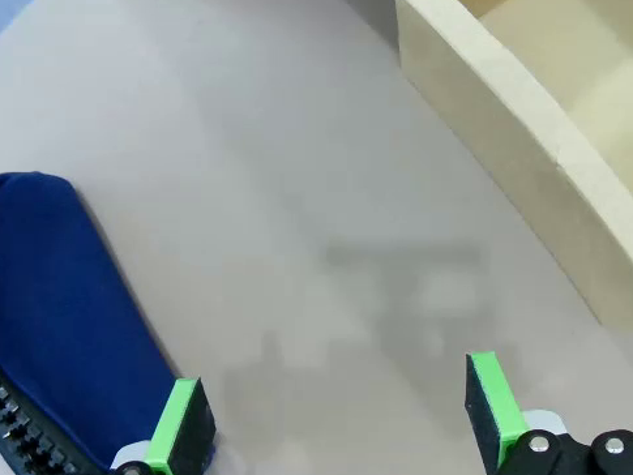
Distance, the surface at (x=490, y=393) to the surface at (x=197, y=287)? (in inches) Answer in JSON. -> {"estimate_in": 7.4}
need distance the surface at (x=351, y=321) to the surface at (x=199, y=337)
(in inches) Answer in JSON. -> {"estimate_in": 3.4}
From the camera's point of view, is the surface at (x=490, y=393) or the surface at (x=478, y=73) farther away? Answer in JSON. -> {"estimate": "surface at (x=478, y=73)"}
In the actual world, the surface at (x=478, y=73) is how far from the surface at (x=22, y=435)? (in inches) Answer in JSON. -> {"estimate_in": 9.9}
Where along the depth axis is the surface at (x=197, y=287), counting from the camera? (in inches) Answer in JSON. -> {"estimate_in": 10.3}
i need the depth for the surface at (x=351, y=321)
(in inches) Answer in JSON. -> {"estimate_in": 9.6}
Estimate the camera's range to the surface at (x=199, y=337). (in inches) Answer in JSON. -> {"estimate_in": 10.2}
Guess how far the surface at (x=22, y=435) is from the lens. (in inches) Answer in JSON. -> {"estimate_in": 7.1}
